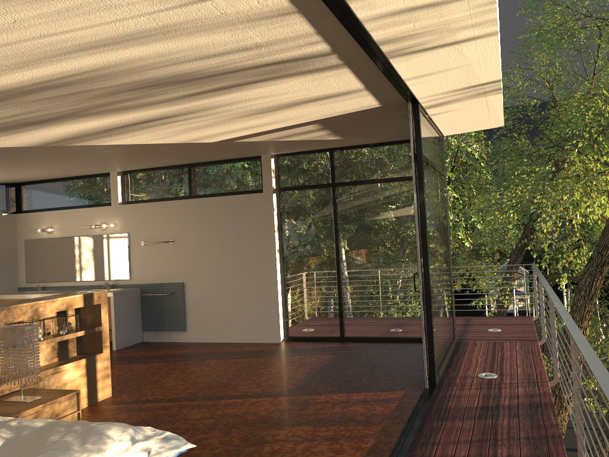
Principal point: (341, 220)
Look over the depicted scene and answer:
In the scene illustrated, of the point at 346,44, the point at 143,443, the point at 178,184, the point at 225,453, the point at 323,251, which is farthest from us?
the point at 178,184

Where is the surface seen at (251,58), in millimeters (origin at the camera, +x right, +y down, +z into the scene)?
(-510, -928, 3003)

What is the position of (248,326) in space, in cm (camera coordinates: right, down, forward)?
(-123, 141, 700)

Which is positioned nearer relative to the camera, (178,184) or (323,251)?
(323,251)

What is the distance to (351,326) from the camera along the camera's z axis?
6.67 metres

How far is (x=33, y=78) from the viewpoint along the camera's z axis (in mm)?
2689

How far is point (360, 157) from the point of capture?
6655 millimetres

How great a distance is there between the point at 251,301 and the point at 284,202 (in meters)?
1.39

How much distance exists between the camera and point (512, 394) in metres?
4.22

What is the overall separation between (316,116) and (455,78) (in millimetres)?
1186

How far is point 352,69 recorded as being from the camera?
3.53 metres

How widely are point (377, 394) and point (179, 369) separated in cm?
244

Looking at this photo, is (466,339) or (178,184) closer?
(466,339)

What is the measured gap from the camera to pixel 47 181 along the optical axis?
8.17 meters

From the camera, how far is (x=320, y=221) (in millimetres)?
6811

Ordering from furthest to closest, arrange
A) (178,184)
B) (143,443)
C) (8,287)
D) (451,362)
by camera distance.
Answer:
1. (8,287)
2. (178,184)
3. (451,362)
4. (143,443)

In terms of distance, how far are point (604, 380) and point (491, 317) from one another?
240 inches

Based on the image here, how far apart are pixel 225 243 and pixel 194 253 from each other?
505 millimetres

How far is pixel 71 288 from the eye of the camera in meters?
7.88

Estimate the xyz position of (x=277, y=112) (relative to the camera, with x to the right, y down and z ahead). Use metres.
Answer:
(-0.50, -0.85, 4.12)

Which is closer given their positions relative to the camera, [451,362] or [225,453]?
[225,453]

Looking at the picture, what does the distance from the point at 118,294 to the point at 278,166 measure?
2.77 metres

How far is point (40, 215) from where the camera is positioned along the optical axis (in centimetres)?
810
